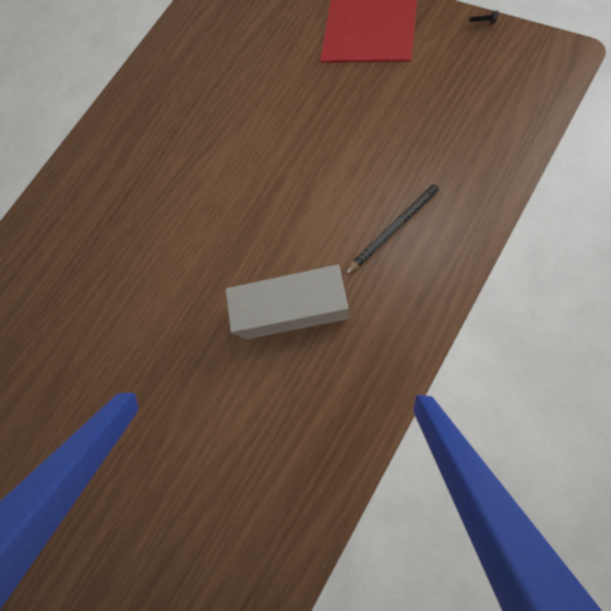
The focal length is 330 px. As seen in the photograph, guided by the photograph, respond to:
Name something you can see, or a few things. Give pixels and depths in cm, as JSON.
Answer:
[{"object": "pencil", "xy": [394, 227], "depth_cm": 25.9}, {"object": "bolt", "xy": [486, 18], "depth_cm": 29.5}, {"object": "tile", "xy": [369, 31], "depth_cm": 31.4}, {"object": "block", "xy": [287, 302], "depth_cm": 22.7}]

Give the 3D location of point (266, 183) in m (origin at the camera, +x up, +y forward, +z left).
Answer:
(0.110, 0.294, 0.035)

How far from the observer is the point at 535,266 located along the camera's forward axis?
9.66 inches

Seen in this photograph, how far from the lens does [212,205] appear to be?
0.30 meters

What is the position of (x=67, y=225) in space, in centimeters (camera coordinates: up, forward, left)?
(7.7, 31.3, 22.9)

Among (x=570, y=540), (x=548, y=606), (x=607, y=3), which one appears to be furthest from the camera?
(x=607, y=3)

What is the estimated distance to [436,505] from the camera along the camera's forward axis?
0.717 feet

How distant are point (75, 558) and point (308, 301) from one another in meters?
0.26

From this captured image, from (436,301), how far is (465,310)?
21mm

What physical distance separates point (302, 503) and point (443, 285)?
0.19 meters

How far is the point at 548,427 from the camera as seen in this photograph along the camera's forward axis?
220 mm

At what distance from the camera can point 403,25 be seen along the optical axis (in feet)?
1.02

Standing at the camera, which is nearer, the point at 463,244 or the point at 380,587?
the point at 380,587

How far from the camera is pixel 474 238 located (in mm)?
256

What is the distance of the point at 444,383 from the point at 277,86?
1.014 feet

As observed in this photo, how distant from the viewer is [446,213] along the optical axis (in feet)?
0.87

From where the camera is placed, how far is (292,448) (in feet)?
0.78
